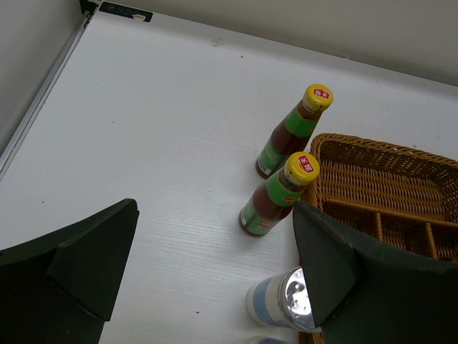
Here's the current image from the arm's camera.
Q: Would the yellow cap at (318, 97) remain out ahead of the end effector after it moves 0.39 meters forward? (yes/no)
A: No.
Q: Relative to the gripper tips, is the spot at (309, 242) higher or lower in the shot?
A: Lower.
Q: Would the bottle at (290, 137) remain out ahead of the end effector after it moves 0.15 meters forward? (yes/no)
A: Yes.
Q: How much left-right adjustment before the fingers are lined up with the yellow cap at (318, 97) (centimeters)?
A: 11.4 centimeters right.
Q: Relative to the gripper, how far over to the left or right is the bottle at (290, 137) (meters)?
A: 0.094 meters right.
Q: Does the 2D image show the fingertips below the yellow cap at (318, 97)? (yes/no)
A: Yes.
